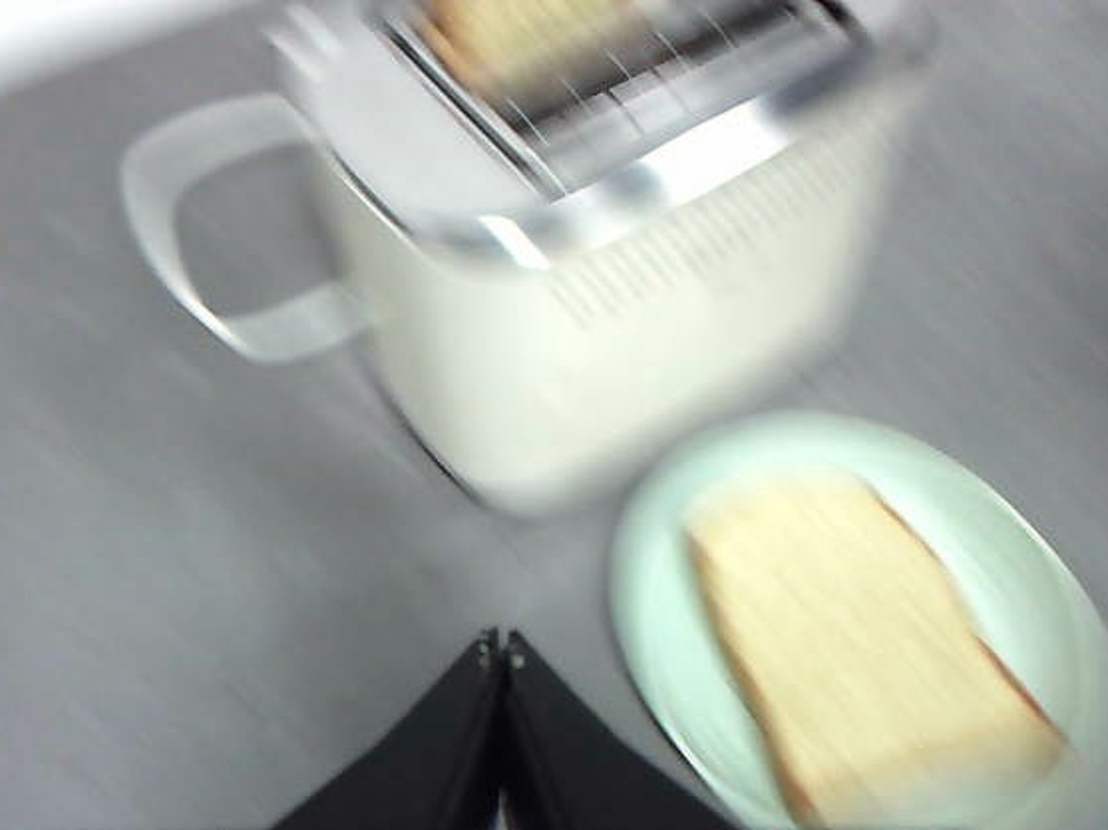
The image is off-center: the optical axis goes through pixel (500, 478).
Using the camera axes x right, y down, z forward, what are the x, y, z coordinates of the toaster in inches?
(1.3, -3.2, 12.8)
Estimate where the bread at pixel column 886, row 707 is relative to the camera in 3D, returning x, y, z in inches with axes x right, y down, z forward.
(6.4, 3.8, 15.1)
